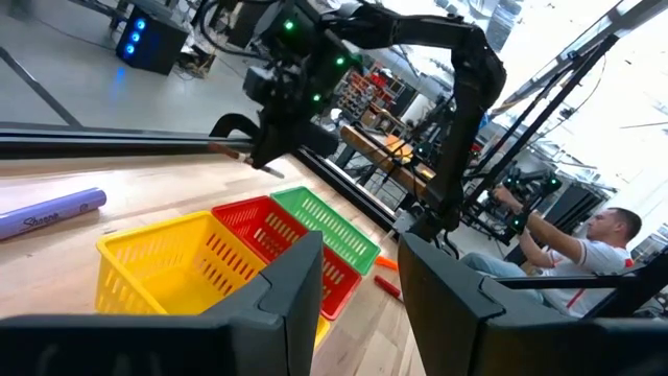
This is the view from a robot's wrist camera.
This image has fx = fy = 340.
Input: To make the centring error on the purple marker at (47, 212) worse, should the camera be rotated left or right?
1. left
2. right
Output: 2. right
Input: If the gripper must move toward the purple marker at (47, 212), should it shift right or left in this view?
1. right
2. left
Output: 2. left
